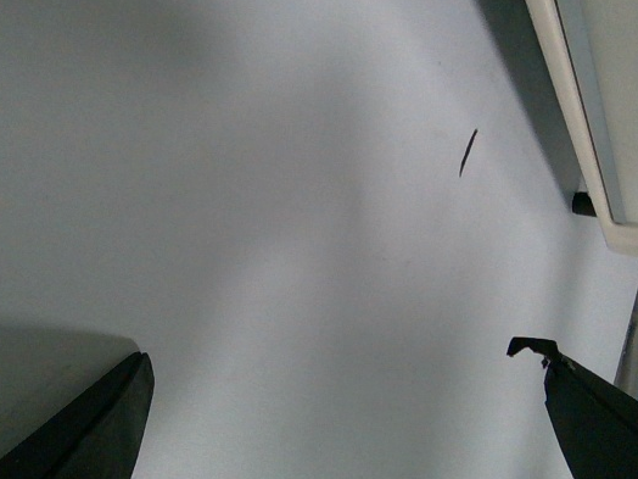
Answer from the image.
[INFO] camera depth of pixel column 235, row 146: 10.7 centimeters
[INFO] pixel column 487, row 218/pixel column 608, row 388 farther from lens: pixel column 487, row 218
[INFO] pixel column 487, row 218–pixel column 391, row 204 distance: 8.6 centimeters
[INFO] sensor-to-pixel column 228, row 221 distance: 10.9 centimeters
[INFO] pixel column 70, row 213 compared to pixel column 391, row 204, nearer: pixel column 70, row 213
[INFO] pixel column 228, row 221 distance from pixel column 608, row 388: 8.1 centimeters
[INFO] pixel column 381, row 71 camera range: 14.5 centimeters
